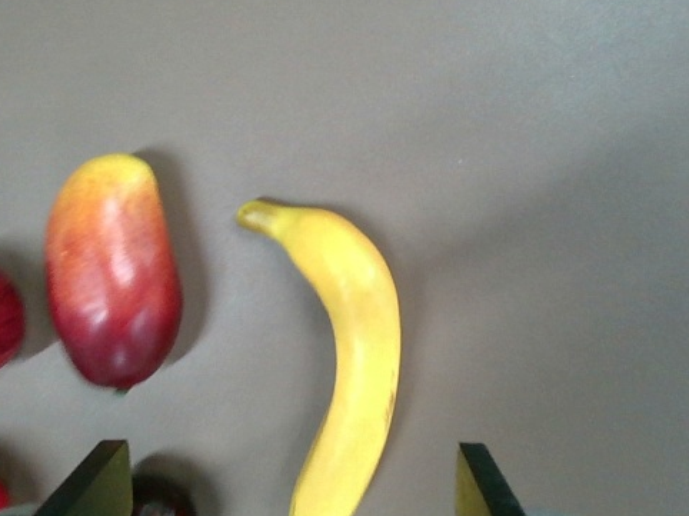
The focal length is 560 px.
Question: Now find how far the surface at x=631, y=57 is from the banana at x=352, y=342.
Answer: 8 inches

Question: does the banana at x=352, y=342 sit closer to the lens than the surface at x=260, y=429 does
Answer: yes

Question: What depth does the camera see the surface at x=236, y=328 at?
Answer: 12 inches

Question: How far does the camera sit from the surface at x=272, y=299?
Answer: 12 inches

